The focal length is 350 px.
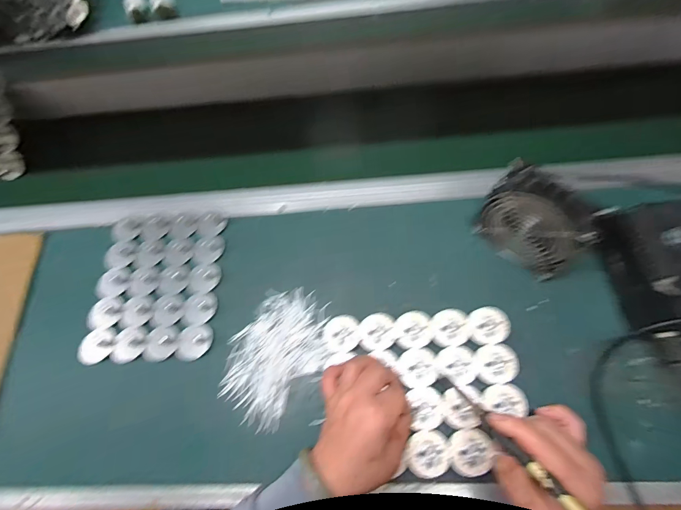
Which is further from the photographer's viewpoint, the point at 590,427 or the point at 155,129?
the point at 155,129

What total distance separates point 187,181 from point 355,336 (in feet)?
2.023

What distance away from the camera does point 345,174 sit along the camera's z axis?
1.025 metres

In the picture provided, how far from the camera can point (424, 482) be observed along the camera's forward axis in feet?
1.278

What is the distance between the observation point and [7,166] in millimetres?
634

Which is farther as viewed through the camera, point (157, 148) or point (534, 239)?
point (157, 148)

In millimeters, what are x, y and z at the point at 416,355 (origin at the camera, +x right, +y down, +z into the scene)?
(92, 122, 431)

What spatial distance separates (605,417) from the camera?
398 millimetres

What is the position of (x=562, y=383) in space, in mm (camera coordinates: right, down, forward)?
(267, 155, 426)

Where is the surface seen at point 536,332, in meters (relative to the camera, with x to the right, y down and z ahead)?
(0.251, 0.099, 0.454)

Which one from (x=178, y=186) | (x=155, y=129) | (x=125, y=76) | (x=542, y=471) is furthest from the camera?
(x=178, y=186)

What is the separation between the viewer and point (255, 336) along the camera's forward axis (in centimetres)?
47.3

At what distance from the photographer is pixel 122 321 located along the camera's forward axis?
0.496 m

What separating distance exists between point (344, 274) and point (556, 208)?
0.960ft

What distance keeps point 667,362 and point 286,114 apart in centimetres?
86.8

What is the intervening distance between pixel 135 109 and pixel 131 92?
1.27 inches

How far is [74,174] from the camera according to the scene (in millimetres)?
705

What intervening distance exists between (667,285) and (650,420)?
0.149 meters

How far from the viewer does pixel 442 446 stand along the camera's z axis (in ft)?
1.277

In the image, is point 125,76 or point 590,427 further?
point 125,76

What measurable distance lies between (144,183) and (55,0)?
1.419ft

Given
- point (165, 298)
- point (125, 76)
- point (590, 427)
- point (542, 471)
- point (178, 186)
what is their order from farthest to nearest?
1. point (178, 186)
2. point (125, 76)
3. point (165, 298)
4. point (590, 427)
5. point (542, 471)

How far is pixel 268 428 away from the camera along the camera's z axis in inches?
16.86
